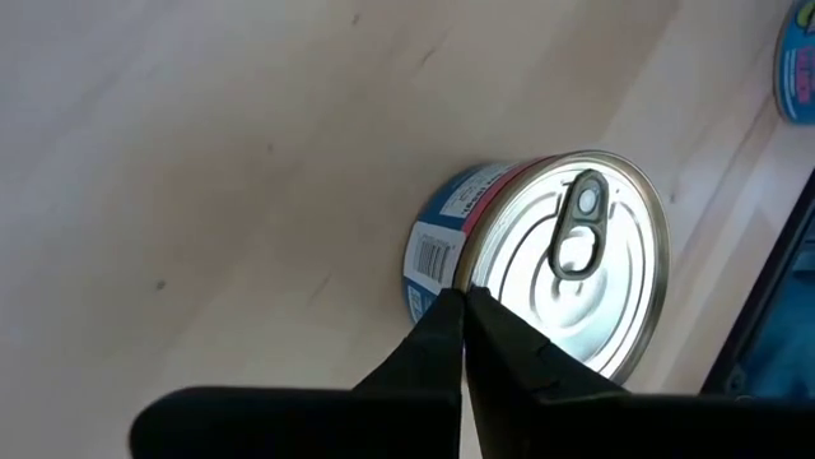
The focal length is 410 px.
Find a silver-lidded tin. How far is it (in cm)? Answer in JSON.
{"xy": [581, 286], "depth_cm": 12.8}
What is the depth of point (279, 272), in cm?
11.3
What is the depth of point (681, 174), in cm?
19.6
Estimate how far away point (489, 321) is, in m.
0.082
